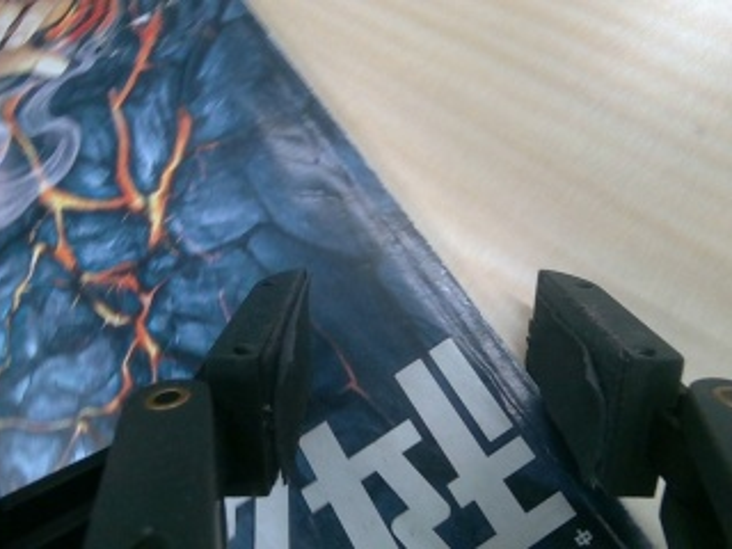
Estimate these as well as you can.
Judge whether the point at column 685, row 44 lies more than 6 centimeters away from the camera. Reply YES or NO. YES.
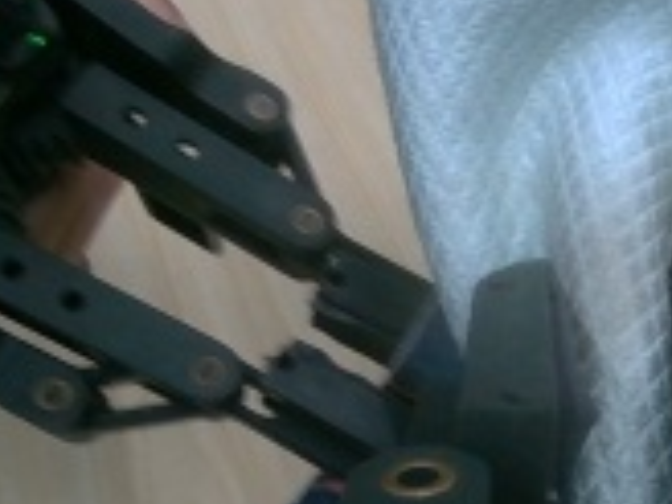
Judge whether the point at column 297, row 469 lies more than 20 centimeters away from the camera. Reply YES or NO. YES.
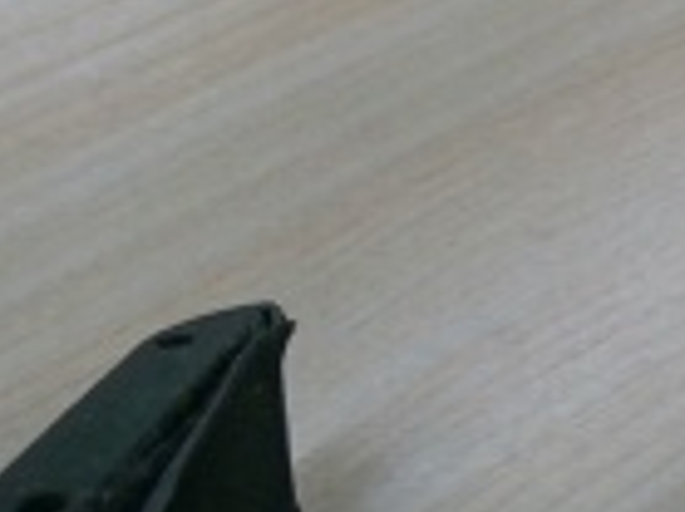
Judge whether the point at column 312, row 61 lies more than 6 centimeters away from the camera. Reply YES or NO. YES.
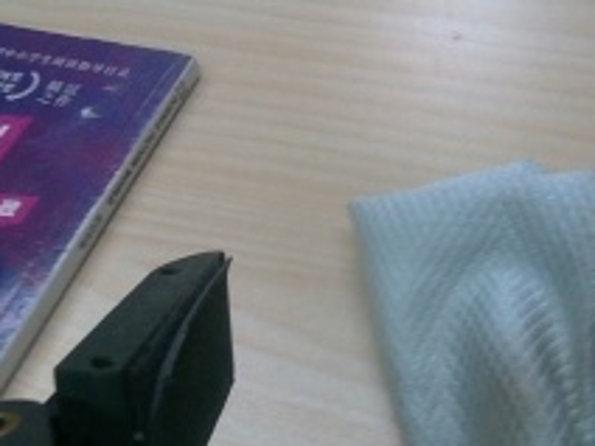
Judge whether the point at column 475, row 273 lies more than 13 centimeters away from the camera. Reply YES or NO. YES.
